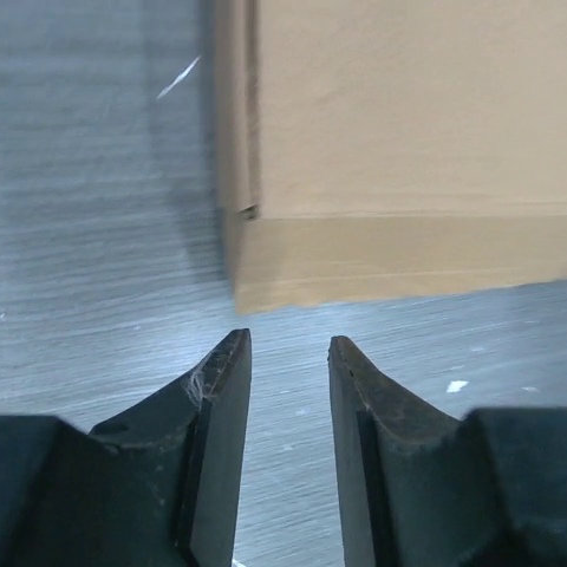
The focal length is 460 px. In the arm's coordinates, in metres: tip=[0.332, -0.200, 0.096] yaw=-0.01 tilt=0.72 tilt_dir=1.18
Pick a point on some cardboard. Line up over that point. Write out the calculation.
Cardboard: at (416, 147)
Where the gripper would land: (237, 287)
Error right in the image ≈ 0.066 m
Error up in the image ≈ 0.064 m
Image right, in the arm's axes = (cos(yaw), sin(yaw)) = (cos(-0.01), sin(-0.01)) = (1.000, -0.010)
Image up, in the arm's axes = (-sin(yaw), cos(yaw)) = (0.010, 1.000)
Move = error right * image right + error up * image up = 0.066 * (1.000, -0.010) + 0.064 * (0.010, 1.000) = (0.067, 0.063) m
Target = tip + move = (0.332, -0.200) + (0.067, 0.063) = (0.399, -0.137) m
Distance to move = sqrt(0.067^2 + 0.063^2) = 0.092 m
Lined up before the move (within 0.02 m)? 0.092 >= 0.02, so no
